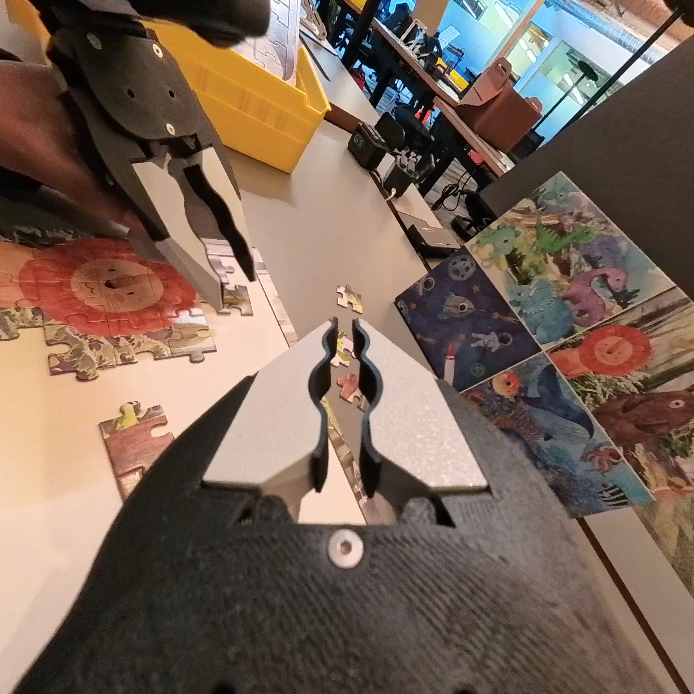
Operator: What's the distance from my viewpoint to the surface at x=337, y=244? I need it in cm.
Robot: About 40.6 centimeters from the camera.
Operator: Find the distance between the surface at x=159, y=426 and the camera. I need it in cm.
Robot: The surface at x=159, y=426 sits about 18.3 centimeters away.
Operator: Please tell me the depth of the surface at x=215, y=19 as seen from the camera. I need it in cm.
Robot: About 12.6 centimeters from the camera.
